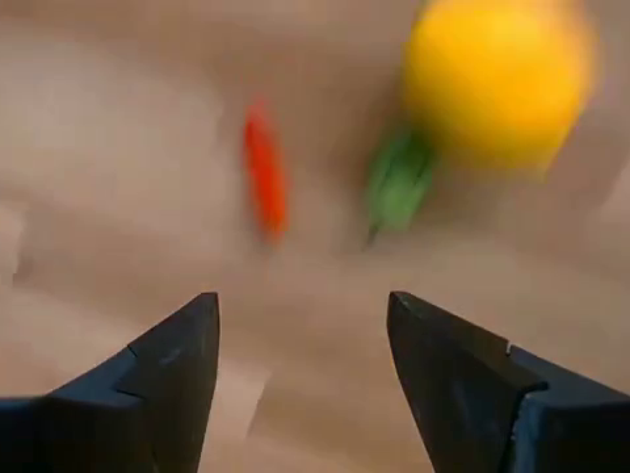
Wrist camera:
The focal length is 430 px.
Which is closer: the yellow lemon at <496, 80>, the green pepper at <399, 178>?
The yellow lemon.

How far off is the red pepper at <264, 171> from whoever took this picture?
About 7 in.

